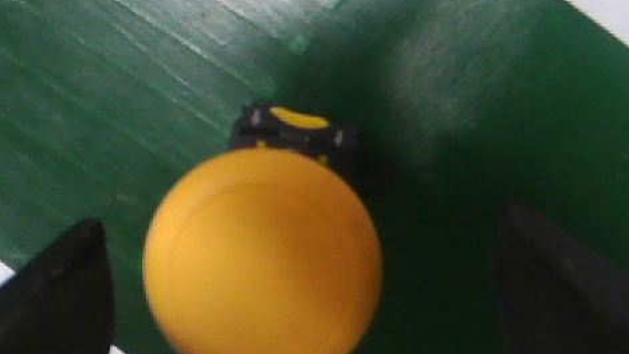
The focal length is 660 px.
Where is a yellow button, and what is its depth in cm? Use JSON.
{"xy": [264, 262], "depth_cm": 10.6}
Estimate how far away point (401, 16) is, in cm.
17.5
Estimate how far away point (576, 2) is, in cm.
24.0
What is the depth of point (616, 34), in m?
0.24
